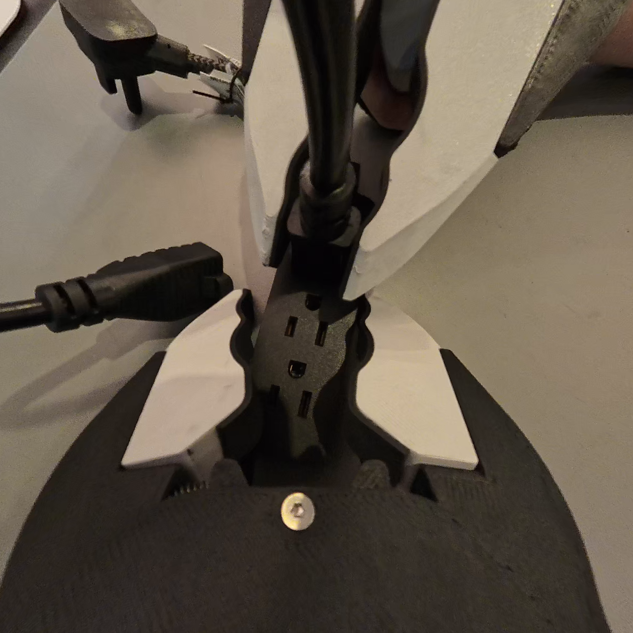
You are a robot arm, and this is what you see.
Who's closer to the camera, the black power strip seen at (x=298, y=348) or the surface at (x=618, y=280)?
the black power strip seen at (x=298, y=348)

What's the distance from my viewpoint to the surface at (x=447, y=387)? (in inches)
3.1 inches

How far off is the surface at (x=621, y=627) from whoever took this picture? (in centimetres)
12.1 centimetres

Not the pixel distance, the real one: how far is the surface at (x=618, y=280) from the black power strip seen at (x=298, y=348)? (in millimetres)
170 millimetres

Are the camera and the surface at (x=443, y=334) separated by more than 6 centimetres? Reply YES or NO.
YES

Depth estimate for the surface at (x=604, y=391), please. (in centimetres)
14.1 centimetres

